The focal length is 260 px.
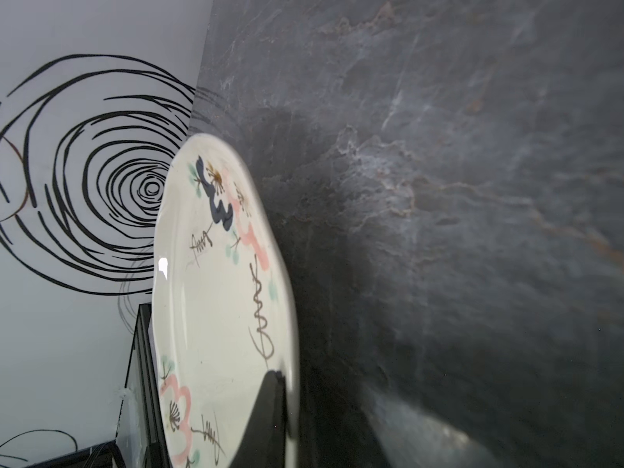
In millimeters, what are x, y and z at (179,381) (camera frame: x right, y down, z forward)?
(-103, 106, 194)

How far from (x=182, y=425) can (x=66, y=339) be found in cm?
33.9

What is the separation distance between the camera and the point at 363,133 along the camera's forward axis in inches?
4.01

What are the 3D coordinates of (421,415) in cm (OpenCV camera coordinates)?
(3.0, 4.7, 7.6)

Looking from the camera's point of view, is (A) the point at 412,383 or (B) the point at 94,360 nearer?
(A) the point at 412,383

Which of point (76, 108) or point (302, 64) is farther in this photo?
point (76, 108)

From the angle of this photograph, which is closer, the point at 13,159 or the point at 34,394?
the point at 13,159

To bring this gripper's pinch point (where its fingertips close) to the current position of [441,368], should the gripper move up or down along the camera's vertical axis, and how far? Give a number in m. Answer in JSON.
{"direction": "up", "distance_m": 0.017}

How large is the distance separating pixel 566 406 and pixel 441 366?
2.3cm

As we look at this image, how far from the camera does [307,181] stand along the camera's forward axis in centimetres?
12.4

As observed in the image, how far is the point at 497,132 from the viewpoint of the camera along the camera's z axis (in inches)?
2.74

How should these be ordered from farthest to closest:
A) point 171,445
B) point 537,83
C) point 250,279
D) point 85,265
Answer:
point 85,265 > point 171,445 > point 250,279 > point 537,83

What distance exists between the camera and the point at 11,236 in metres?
0.29

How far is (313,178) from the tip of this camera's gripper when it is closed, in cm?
7.9

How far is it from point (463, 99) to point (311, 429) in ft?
0.30

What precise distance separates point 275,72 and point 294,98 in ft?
0.10

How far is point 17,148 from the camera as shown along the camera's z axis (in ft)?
0.89

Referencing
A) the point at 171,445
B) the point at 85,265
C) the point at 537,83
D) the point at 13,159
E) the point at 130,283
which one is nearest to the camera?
the point at 537,83

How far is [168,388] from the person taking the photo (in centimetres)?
19.9

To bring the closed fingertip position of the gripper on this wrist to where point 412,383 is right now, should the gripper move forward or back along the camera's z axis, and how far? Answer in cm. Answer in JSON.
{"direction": "back", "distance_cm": 1.7}

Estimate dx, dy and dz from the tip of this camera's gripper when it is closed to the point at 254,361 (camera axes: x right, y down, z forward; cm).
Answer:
(-1.9, 0.3, 2.1)

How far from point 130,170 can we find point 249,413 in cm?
35.4

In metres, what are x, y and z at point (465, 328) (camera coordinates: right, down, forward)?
(0.038, 0.022, 0.070)

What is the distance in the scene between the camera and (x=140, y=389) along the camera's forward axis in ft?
1.12

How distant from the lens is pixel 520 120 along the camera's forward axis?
0.07 meters

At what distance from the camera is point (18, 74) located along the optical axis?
0.825 ft

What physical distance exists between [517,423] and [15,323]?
1.735 ft
